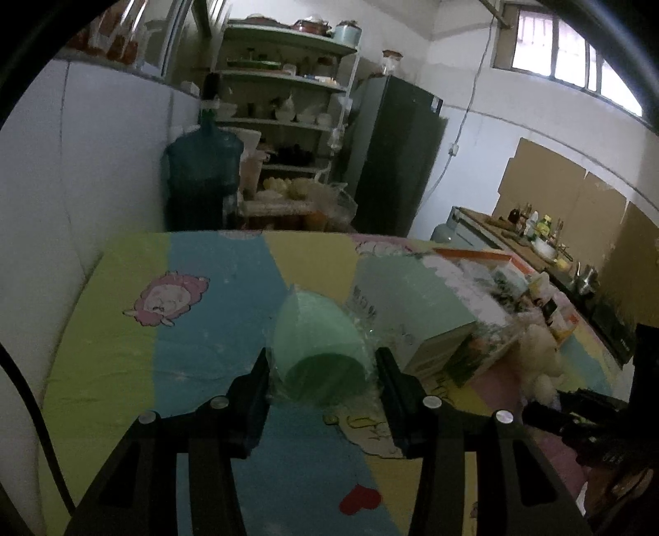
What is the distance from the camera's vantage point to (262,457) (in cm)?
12.6

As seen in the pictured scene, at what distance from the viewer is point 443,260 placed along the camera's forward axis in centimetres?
26.0

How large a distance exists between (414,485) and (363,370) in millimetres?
111

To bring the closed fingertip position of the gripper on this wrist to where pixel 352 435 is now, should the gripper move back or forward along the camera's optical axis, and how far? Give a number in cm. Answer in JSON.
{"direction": "forward", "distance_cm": 2.0}

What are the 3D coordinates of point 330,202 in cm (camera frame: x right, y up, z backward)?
(1.3, 36.2, -102.8)

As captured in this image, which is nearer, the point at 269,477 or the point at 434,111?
the point at 269,477

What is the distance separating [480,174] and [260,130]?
68.17 inches

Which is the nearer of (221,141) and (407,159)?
(221,141)

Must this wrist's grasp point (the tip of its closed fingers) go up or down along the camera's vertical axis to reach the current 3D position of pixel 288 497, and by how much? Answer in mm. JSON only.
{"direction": "down", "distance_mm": 87}

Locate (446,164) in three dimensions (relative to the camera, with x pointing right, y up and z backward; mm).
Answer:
(1031, 1068, -1823)

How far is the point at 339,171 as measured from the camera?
6.659 feet

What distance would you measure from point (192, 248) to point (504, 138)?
2038mm

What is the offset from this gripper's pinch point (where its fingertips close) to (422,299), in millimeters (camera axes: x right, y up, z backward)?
(70, 26, -46)

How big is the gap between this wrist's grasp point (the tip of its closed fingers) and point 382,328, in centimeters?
6.5

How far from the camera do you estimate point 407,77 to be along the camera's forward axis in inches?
68.10

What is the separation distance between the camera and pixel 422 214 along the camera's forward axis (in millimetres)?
2181

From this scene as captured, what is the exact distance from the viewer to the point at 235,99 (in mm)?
1399

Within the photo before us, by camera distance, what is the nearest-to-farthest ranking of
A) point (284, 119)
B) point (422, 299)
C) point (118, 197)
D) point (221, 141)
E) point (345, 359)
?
1. point (345, 359)
2. point (422, 299)
3. point (118, 197)
4. point (221, 141)
5. point (284, 119)

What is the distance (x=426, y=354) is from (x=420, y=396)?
85 mm

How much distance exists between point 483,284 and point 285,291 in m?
0.28

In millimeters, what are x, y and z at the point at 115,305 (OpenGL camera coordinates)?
(-209, -17, -184)

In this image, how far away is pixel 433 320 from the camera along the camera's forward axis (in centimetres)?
15.9

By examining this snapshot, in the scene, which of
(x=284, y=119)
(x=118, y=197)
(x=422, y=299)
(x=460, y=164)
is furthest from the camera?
(x=460, y=164)

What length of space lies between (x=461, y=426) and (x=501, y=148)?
2.05m

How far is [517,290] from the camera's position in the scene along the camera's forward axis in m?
0.34

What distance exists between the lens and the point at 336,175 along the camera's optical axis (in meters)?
2.07

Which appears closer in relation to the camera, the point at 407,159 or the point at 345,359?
the point at 345,359
